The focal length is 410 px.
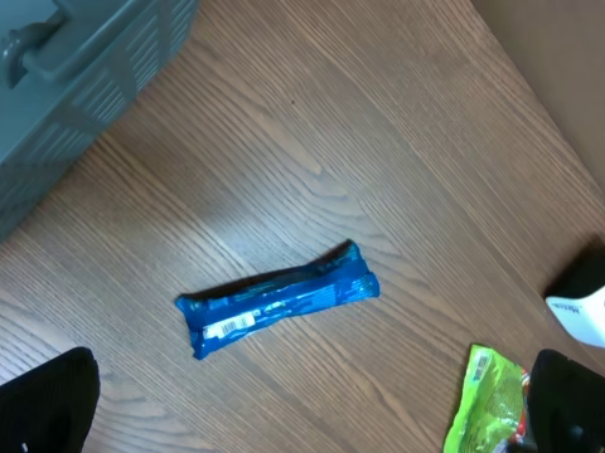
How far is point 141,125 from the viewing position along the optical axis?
1.226ft

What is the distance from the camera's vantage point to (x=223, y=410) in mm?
419

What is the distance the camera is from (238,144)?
398mm

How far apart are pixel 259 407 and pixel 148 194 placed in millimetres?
245

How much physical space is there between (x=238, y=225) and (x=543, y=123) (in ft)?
1.267

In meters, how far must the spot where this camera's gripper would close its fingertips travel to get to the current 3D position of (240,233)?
0.318

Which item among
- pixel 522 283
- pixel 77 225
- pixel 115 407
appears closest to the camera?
pixel 77 225

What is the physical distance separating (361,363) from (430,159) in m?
0.240

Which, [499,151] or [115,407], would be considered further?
[499,151]

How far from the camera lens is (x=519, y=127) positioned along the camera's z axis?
481 mm

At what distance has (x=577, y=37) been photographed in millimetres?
401

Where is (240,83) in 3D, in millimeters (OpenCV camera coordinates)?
(-60, -137, 392)

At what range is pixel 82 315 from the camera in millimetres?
376

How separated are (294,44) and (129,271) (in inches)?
10.63

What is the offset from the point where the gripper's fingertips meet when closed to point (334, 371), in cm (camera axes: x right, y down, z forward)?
(3.5, 12.6, 35.2)

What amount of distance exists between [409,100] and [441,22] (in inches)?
3.71

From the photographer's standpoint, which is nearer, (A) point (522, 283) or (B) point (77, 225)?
(B) point (77, 225)

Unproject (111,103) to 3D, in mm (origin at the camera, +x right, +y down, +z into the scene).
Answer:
(-131, -84, 281)

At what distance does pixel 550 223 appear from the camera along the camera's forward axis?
50.6cm

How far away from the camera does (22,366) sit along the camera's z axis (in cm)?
36.8

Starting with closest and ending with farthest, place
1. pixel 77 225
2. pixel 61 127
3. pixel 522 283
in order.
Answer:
pixel 61 127 < pixel 77 225 < pixel 522 283

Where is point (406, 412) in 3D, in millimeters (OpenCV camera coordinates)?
(122, 219, 477)

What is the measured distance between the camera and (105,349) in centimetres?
38.4

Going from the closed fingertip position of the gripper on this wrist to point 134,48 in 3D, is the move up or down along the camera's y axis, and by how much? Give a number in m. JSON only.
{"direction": "up", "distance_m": 0.129}

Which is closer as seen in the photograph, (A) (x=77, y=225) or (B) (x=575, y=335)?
(A) (x=77, y=225)

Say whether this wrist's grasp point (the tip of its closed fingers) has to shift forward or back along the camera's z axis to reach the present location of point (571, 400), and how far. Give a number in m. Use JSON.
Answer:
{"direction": "back", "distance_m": 0.024}

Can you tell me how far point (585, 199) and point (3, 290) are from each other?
652 mm
